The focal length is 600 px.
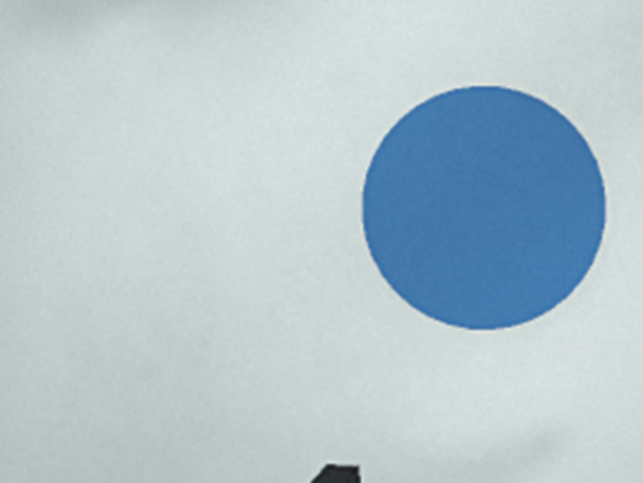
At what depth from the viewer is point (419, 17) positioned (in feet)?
0.698

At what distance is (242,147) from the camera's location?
0.235 metres

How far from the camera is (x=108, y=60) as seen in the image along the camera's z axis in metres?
0.249

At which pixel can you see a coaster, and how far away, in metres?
(484, 206), 0.208 metres

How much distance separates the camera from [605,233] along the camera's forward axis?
201 mm

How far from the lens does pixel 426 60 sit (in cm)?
21.3

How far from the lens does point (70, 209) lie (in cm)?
25.9

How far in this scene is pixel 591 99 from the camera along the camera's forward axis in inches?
7.82

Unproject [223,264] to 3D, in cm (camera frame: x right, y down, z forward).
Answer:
(-4.0, 0.9, 24.1)

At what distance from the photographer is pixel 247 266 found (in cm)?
23.8
